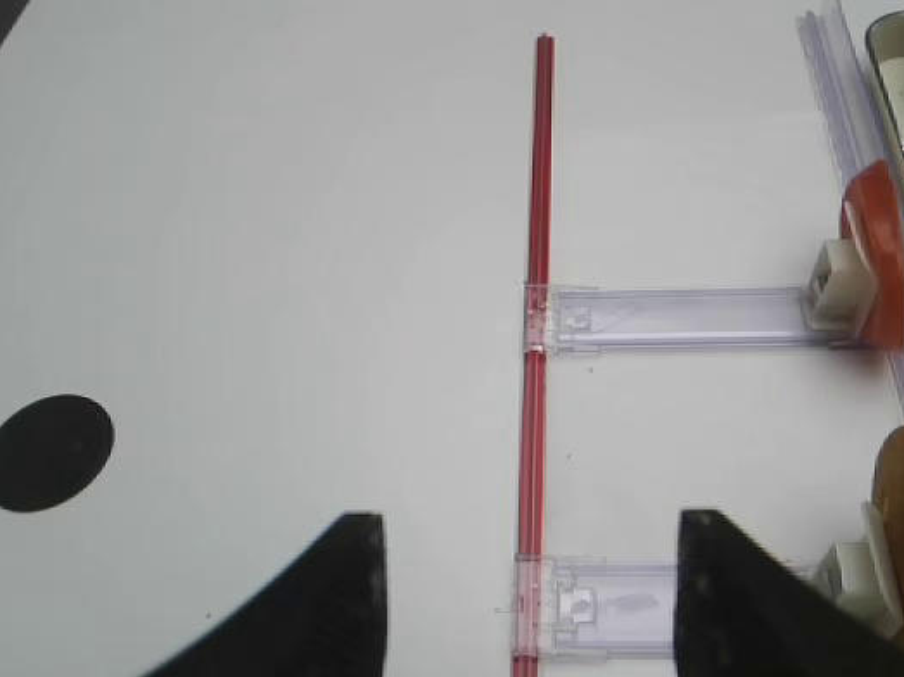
the red strip @ column 533, row 423 lateral offset from the fingertips: right 0.5 centimeters
the red strip @ column 533, row 423 forward separation from the gripper tips along the gripper's pointing direction: 24.2 centimeters
